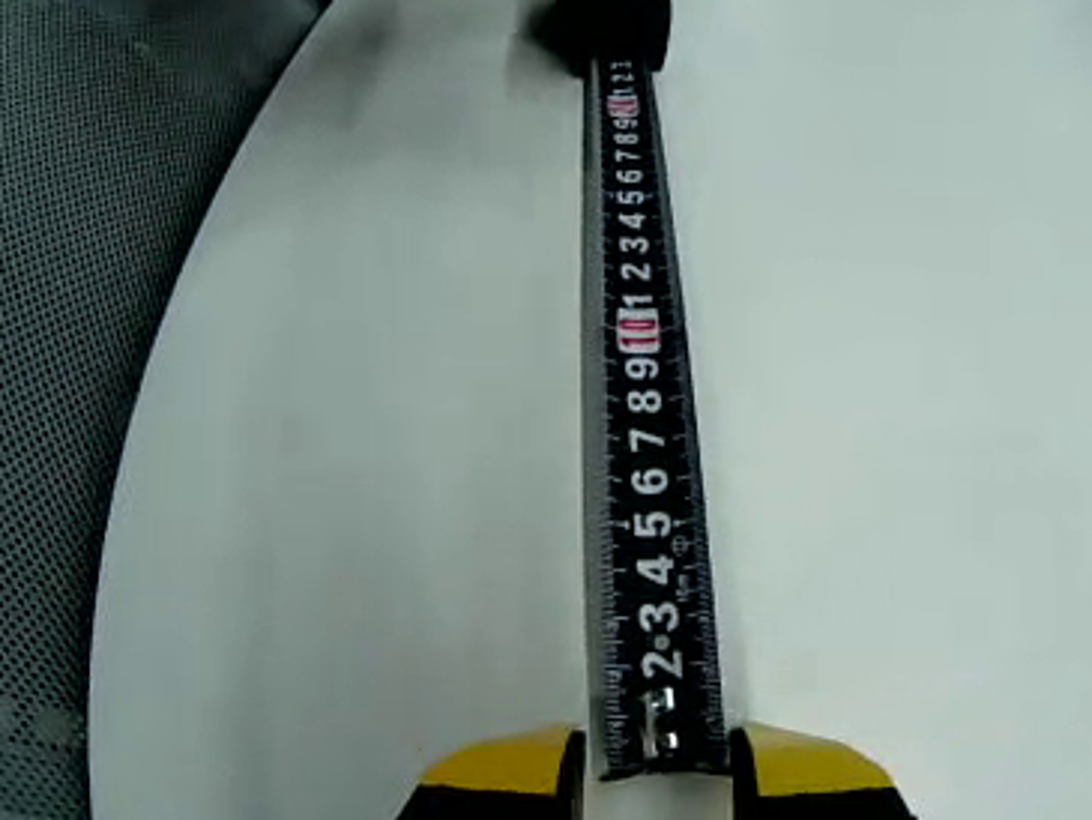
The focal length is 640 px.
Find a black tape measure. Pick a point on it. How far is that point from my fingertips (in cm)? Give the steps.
Where the fingertips would meet: pixel (656, 722), depth ≈ 12.5 cm
Black tape measure: pixel (656, 662), depth ≈ 12.0 cm
Forward = object depth − fingertip depth = 12.0 − 12.5 = -0.5 cm
Right of the fingertips ≈ 0.0 cm
Down from the fingertips ≈ -1.6 cm
Straight-line distance = √(forward² + right² + down²) = √((-0.5)² + 0.0² + (-1.6)²) = 1.7 cm
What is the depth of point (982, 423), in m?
0.154
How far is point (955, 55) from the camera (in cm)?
23.4
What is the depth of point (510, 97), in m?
0.222
